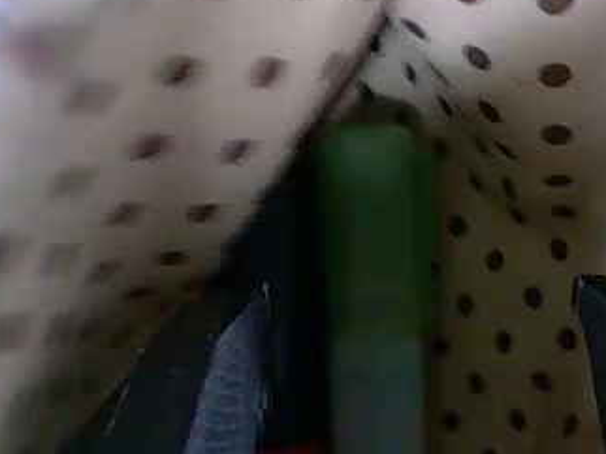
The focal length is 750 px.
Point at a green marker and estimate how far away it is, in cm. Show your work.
Pixel: (375, 356)
Endpoints: (333, 410), (425, 410)
Size in the image = 425 − 333 = 92 px
Physical size ≈ 1.5 cm
Depth = focal length × physical size / size in the image = 750 × 1.5 / 92 = 12.2 cm
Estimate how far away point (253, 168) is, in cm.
9.3
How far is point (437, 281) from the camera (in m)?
0.132
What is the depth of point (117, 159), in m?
0.071
